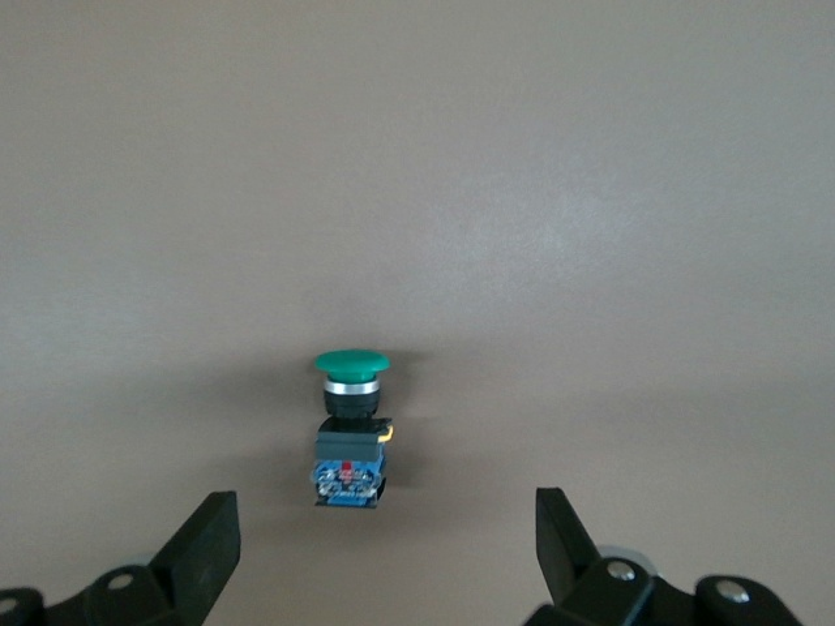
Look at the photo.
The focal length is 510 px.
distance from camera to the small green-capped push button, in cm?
25.8
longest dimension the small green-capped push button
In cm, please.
3.7
